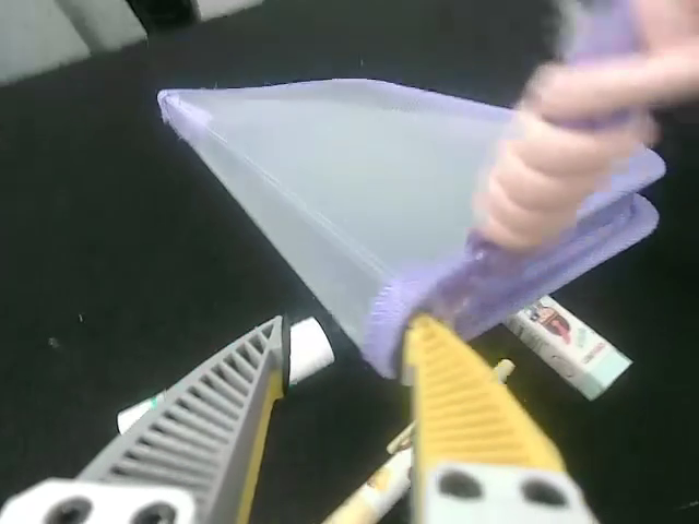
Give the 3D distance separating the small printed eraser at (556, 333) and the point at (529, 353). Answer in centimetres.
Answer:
Somewhere around 1.5 centimetres.
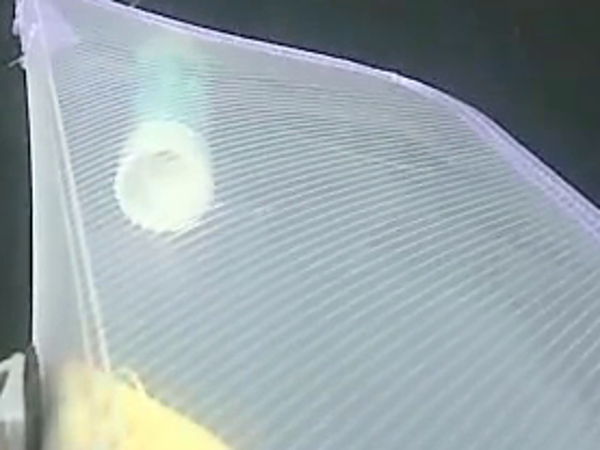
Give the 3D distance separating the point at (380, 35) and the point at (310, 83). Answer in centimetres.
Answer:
Somewhere around 2.8 centimetres.
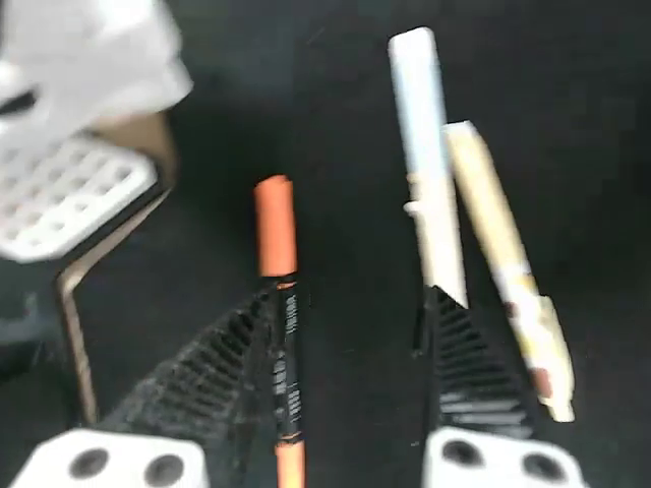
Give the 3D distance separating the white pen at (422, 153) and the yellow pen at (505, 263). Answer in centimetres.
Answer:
Somewhere around 6.3 centimetres.
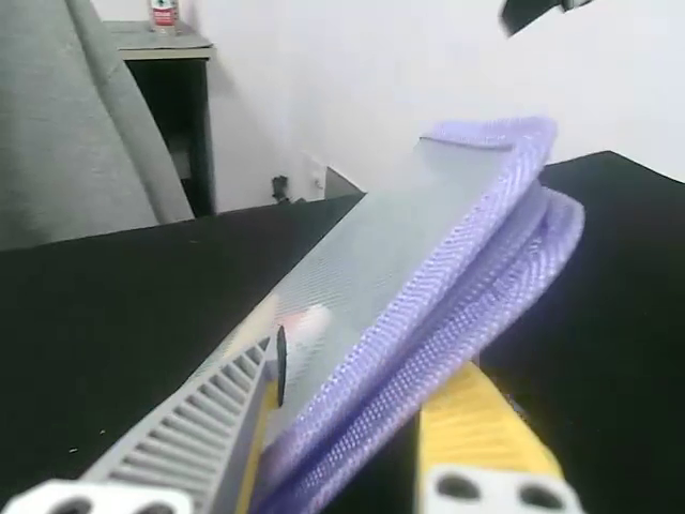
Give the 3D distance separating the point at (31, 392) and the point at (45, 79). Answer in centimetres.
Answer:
Somewhere around 38.5 centimetres.
